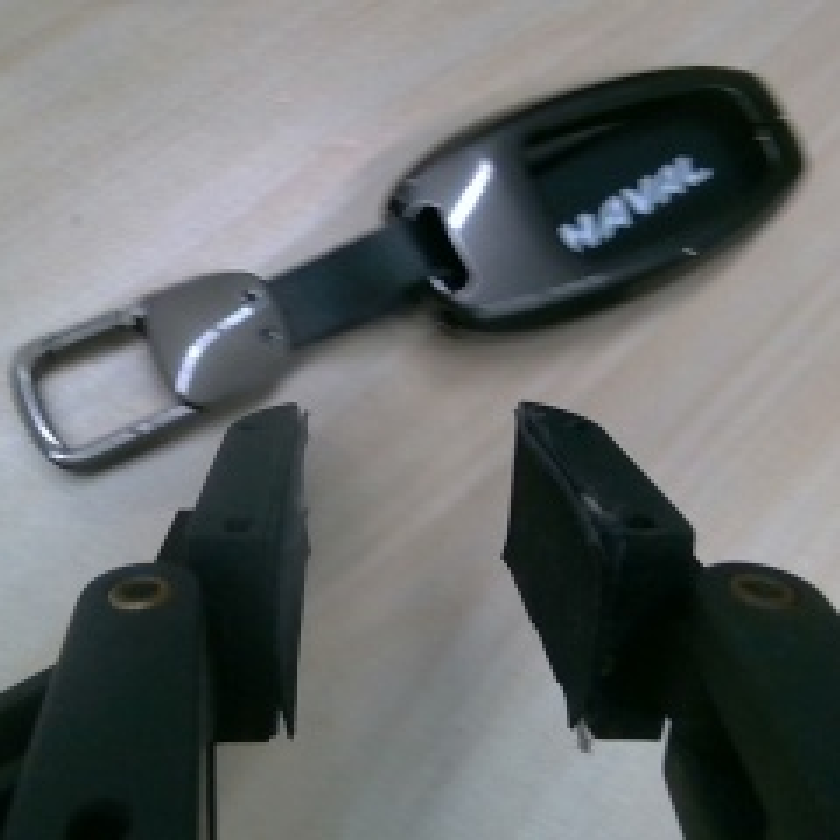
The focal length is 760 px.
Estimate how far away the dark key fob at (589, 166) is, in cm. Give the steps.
Actual size ≈ 3.8 cm
Edge pixels: (563, 94), (635, 291)
Size in pixels = √((635 − 563)² + (291 − 94)²) = 210 px
Distance from the camera = focal length × actual size ÷ size in pixels = 760 × 3.8 ÷ 210 = 13.8 cm
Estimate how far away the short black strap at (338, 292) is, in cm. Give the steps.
Actual size ≈ 2.6 cm
Edge pixels: (283, 320), (424, 249)
Size in pixels = √((424 − 283)² + (320 − 249)²) = 158 px
Distance from the camera = focal length × actual size ÷ size in pixels = 760 × 2.6 ÷ 158 = 12.5 cm
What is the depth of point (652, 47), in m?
0.164
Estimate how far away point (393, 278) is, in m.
0.125
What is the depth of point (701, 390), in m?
0.149
